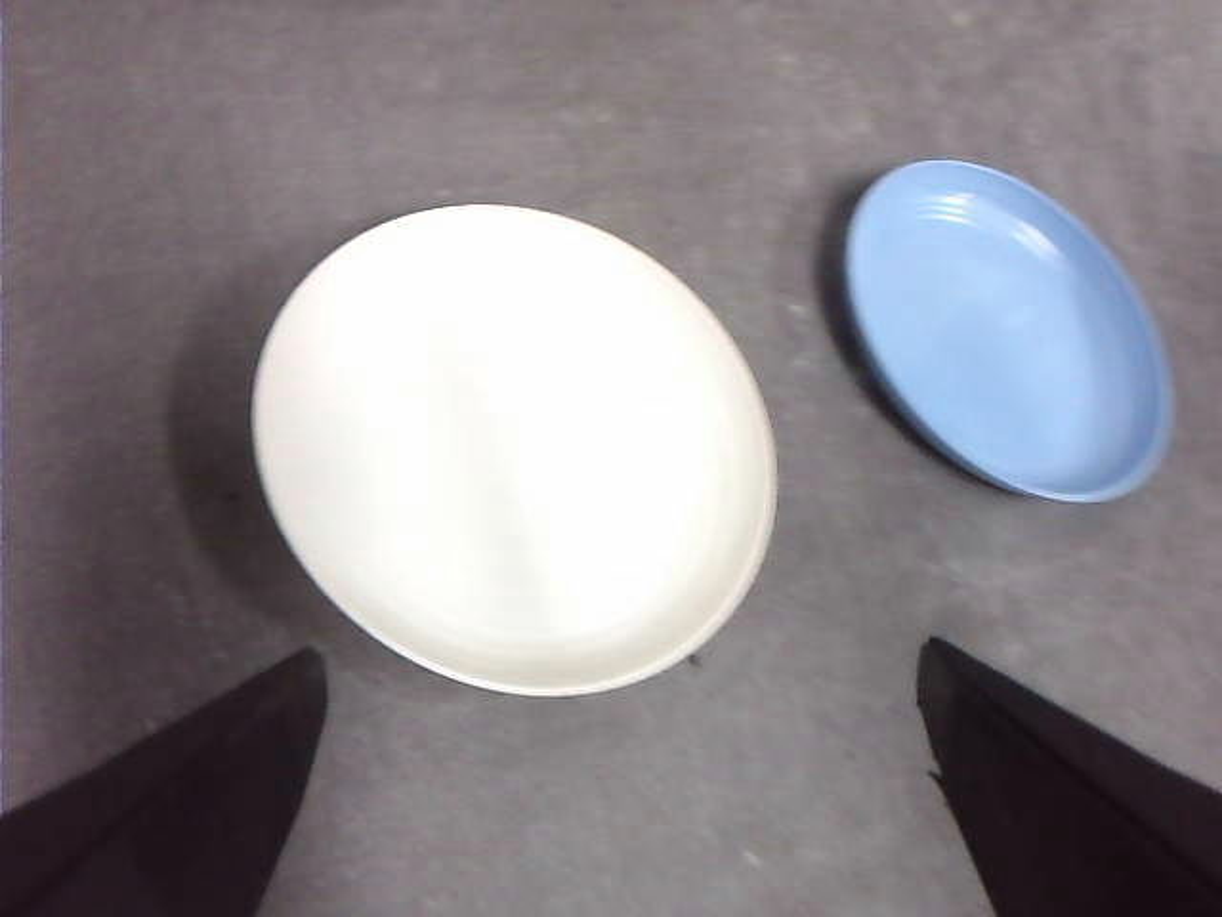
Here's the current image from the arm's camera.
### Which is the more faraway one, the white plate at (x=516, y=453) or the blue plate at (x=1012, y=339)? Return JSON.
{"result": "blue plate"}

### Any idea how wide the white plate at (x=516, y=453) is in inches? Return JSON.
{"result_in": 8.0}

